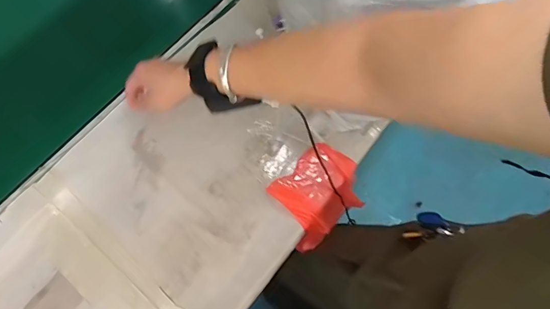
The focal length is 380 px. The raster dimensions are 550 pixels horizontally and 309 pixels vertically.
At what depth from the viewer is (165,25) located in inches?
28.97

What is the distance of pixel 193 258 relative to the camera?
21.03 inches

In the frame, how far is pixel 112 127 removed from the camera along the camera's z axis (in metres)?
0.540

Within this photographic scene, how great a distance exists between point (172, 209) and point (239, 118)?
16.8cm

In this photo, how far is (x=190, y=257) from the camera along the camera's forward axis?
53.4 cm

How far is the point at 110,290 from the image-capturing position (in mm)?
501

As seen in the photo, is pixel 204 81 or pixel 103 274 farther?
pixel 103 274

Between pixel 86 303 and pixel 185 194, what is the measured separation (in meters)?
0.194

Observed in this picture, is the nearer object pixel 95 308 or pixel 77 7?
pixel 95 308

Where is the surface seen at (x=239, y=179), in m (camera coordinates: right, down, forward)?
(-0.056, 0.037, 0.576)

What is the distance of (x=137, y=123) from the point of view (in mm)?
553

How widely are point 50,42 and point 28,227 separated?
0.368 meters

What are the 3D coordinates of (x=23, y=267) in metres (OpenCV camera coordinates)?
(-0.341, 0.153, 0.486)

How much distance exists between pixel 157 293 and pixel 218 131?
24.2cm

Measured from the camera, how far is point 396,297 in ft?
1.492

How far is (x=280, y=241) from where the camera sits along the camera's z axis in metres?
0.563

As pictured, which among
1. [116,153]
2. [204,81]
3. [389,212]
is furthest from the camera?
[389,212]

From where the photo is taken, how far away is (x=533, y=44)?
201 mm

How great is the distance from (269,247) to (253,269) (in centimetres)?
3.8

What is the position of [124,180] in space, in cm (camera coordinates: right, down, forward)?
(-22.4, 3.9, 54.2)

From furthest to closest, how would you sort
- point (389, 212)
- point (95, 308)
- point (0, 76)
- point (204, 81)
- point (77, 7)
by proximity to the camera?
point (389, 212) > point (77, 7) > point (0, 76) > point (95, 308) > point (204, 81)

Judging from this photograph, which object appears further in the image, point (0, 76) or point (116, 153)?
point (0, 76)

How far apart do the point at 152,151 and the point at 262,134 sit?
0.551ft
